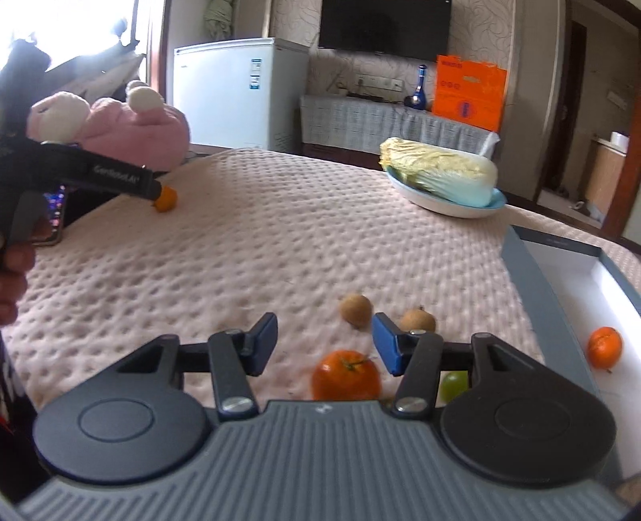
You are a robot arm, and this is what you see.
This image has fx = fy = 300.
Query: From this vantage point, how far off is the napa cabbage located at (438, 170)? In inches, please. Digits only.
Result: 16.2
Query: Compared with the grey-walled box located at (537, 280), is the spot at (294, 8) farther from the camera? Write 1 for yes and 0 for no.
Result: 1
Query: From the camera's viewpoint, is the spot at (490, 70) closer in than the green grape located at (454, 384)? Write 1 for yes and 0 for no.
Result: 0
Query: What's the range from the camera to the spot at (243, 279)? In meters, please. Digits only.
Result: 0.246
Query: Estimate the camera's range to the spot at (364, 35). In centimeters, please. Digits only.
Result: 166.1
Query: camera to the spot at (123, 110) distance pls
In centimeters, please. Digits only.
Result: 36.4
